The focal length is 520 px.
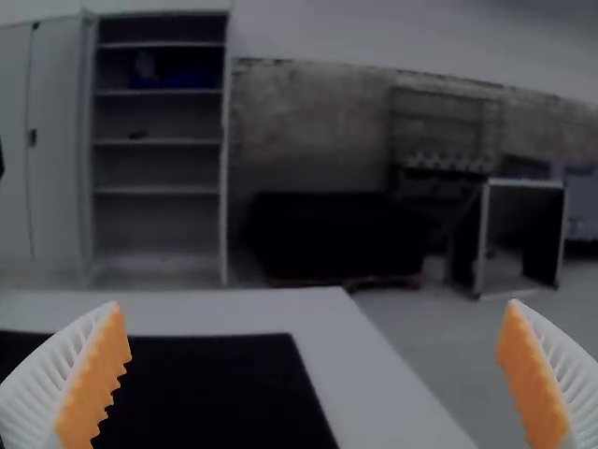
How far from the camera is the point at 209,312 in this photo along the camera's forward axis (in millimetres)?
1048

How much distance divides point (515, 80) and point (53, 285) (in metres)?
4.17

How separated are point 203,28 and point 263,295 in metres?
2.85

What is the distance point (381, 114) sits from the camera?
405.1 cm

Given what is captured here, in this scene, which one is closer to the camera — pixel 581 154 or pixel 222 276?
pixel 222 276

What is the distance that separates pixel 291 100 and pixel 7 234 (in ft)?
8.06

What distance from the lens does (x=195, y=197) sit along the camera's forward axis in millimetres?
3758

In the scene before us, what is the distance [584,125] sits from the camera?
435.6 centimetres

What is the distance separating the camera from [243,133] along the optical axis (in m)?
3.92

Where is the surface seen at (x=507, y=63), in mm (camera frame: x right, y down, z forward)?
(1834, -1552, 4127)

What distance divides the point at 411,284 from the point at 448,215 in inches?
37.57

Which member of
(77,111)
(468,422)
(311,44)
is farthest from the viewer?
(311,44)

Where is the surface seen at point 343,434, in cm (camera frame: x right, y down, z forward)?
(5.0, 26.8, 64.6)

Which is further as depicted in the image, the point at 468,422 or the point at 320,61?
the point at 320,61

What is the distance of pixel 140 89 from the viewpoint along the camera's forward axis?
3362mm

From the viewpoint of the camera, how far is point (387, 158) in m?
4.14

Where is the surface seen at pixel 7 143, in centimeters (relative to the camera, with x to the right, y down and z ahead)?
(-217.9, -66.0, 310.4)

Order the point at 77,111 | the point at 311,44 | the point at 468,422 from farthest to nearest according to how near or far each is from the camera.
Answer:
the point at 311,44
the point at 77,111
the point at 468,422

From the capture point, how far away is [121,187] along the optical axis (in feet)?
11.52

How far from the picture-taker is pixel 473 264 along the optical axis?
127.83 inches

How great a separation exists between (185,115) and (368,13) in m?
1.69

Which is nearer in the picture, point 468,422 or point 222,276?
point 468,422

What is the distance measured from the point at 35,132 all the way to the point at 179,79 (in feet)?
3.72
